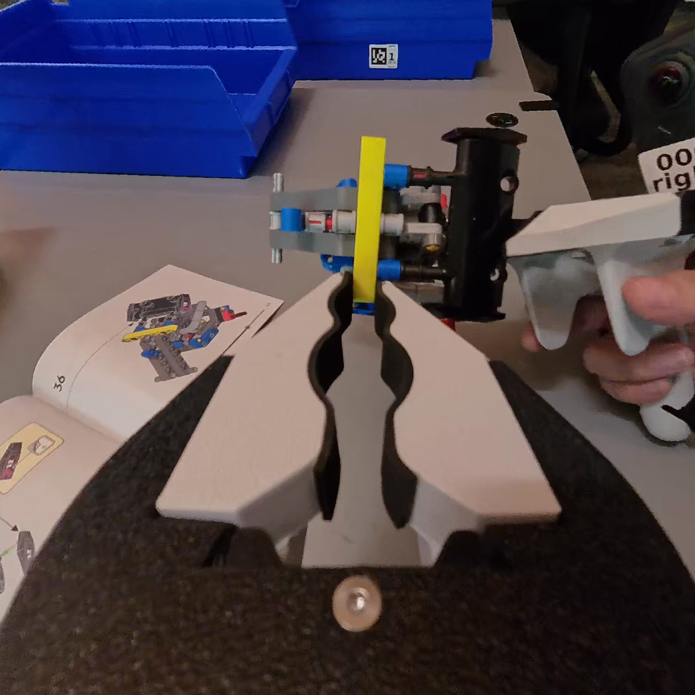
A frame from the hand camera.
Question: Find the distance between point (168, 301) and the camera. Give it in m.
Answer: roughly 0.288 meters

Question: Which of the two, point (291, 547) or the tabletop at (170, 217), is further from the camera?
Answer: the tabletop at (170, 217)

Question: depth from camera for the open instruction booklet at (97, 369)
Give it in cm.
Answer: roughly 24.4 centimeters

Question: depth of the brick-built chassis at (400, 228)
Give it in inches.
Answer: roughly 5.4 inches

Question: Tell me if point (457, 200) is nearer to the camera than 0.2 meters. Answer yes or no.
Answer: yes

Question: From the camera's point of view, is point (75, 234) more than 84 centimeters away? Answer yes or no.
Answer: no

